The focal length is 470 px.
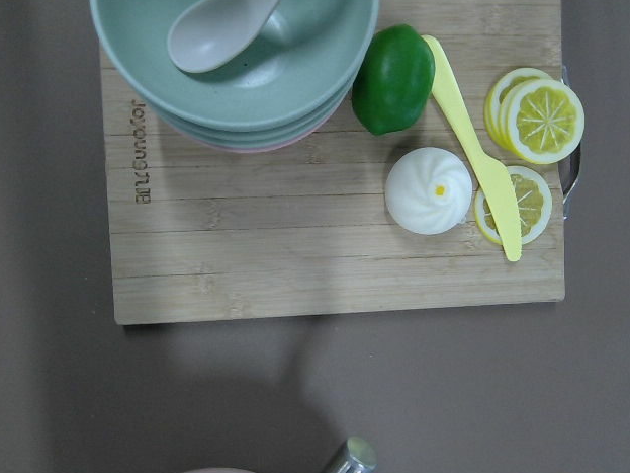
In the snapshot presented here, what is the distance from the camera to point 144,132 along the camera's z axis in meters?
0.319

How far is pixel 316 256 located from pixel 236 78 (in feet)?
0.435

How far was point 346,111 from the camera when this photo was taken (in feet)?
1.082

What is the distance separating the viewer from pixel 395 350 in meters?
0.359

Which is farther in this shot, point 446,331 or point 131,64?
point 446,331

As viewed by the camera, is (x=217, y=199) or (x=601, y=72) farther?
(x=601, y=72)

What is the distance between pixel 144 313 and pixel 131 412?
8.1 cm

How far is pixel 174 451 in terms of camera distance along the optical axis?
351 millimetres

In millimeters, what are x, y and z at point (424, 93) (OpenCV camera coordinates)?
(68, -89, 292)

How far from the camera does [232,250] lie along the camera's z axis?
32.9 cm

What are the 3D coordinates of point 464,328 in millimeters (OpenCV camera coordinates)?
(116, 71, 362)

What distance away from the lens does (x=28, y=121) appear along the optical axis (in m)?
0.328

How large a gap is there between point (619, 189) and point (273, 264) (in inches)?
10.86

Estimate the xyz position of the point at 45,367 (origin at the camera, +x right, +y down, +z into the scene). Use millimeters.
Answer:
(-196, 95, 340)

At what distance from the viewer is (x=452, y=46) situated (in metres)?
0.337

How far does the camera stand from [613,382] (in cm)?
37.5

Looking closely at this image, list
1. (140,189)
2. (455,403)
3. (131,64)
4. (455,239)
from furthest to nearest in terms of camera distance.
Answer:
(455,403)
(455,239)
(140,189)
(131,64)

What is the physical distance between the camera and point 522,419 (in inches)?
14.59

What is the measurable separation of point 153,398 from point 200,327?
0.208ft

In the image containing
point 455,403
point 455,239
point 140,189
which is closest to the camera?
point 140,189

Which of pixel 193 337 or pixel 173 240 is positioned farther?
pixel 193 337

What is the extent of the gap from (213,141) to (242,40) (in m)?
0.059

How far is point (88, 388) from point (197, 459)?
0.097 meters
